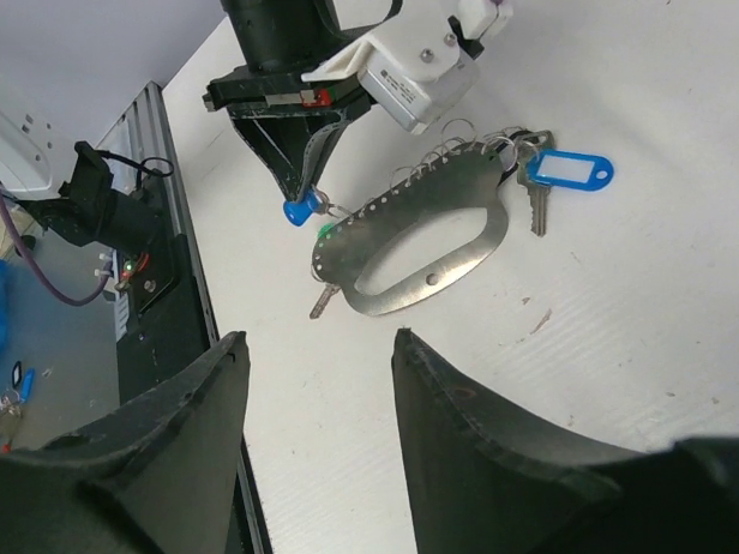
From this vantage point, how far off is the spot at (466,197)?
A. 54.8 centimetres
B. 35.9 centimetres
B. 35.9 centimetres
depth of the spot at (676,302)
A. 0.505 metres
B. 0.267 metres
B. 0.267 metres
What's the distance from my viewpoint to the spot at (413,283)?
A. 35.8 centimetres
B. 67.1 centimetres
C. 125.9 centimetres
A. 35.8 centimetres
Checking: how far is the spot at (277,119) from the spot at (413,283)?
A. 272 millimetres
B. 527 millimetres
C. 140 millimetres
C. 140 millimetres
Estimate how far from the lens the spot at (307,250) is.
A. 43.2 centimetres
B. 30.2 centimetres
A. 43.2 centimetres
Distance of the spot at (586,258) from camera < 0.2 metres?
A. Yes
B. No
B. No
